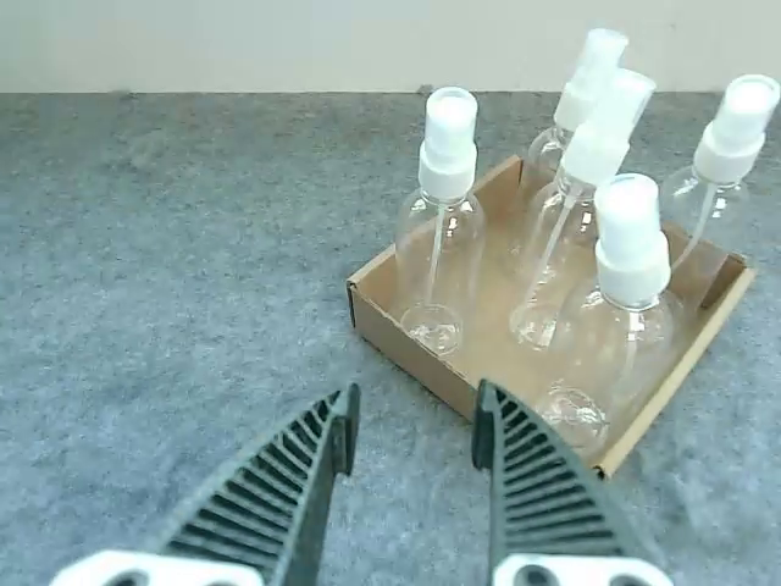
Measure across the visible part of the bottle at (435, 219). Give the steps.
Actual size: about 4.0 cm
Edge pixels: (400, 214), (485, 226)
Size in pixels = sqrt((485 - 400)^2 + (226 - 214)^2) = 86 px
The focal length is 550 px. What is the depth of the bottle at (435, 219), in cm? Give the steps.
Distance from the camera = focal length * actual size / size in pixels = 550 * 4.0 / 86 = 25.6 cm
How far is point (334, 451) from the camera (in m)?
0.110
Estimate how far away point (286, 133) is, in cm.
44.3
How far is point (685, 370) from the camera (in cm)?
24.3
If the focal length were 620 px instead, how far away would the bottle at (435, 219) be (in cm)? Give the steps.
Distance from the camera = focal length * actual size / size in pixels = 620 * 4.0 / 86 = 28.8 cm
